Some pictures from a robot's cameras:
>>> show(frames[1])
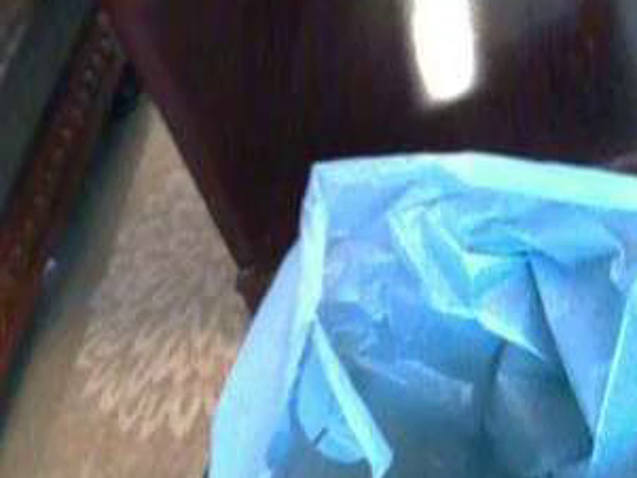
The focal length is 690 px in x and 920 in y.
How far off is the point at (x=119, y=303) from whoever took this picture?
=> 93.9 centimetres
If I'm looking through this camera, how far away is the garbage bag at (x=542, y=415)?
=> 30.0 centimetres
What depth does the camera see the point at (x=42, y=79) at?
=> 101.5 centimetres
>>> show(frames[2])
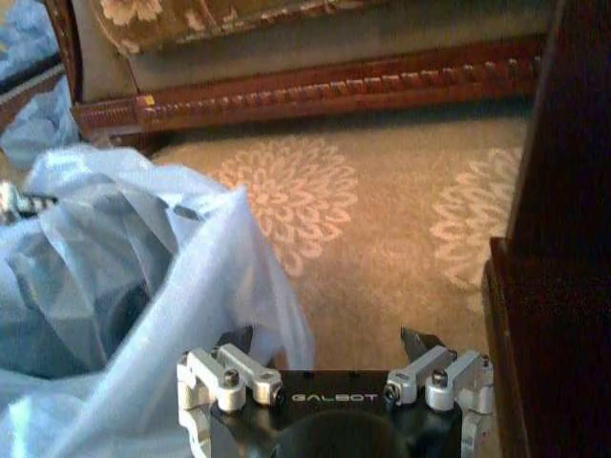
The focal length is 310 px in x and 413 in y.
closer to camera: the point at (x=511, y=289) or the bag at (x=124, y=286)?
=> the bag at (x=124, y=286)
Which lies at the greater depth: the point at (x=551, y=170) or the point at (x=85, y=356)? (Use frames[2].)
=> the point at (x=551, y=170)
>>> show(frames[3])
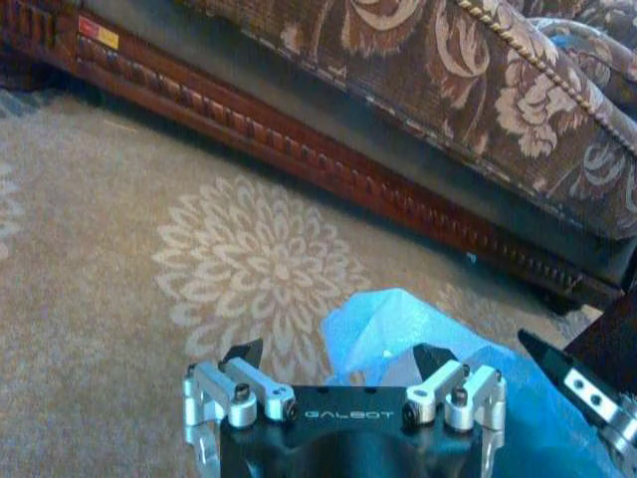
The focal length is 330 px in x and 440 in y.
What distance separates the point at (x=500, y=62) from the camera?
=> 58.0 centimetres
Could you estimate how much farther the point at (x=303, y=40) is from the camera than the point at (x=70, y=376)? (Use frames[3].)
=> 13.2 centimetres
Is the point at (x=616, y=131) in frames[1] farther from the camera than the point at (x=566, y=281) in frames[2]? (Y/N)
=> Y
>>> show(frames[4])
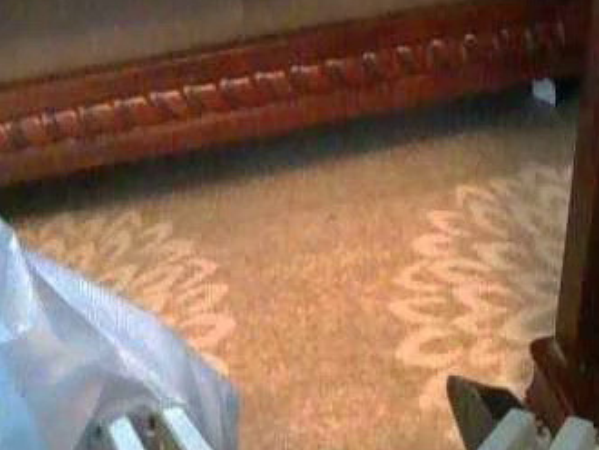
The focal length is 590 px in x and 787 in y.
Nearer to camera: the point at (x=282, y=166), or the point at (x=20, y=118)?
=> the point at (x=20, y=118)
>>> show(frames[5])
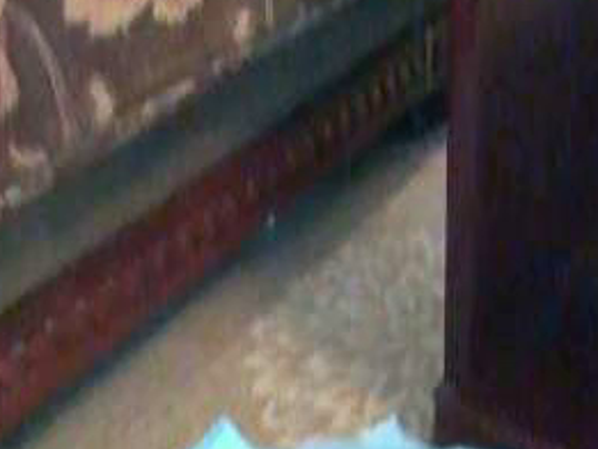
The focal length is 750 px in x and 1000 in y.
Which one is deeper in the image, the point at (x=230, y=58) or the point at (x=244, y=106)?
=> the point at (x=244, y=106)
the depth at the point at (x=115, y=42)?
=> 67.6 centimetres
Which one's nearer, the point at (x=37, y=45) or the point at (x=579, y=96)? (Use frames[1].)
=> the point at (x=579, y=96)
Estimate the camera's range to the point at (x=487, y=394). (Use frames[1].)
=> 32.5 centimetres
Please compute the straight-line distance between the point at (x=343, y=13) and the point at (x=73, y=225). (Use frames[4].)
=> 39.1 centimetres
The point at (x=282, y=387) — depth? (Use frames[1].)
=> 29.5 centimetres
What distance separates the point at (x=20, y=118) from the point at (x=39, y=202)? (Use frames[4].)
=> 16.4 centimetres
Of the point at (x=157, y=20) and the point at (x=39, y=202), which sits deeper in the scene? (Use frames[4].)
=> the point at (x=39, y=202)
